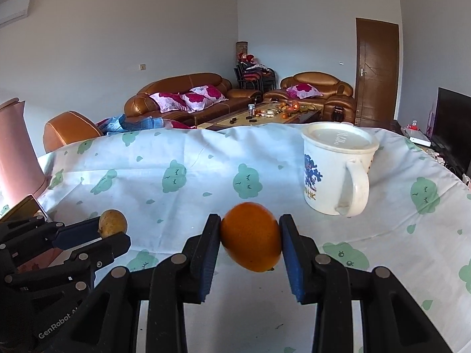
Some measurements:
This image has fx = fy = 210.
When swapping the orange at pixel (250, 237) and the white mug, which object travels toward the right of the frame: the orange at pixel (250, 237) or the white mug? the orange
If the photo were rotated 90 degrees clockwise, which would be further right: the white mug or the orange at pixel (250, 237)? the white mug
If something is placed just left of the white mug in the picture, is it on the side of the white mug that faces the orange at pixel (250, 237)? yes
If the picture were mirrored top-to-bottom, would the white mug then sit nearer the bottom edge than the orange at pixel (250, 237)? yes
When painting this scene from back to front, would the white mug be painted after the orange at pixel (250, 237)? no
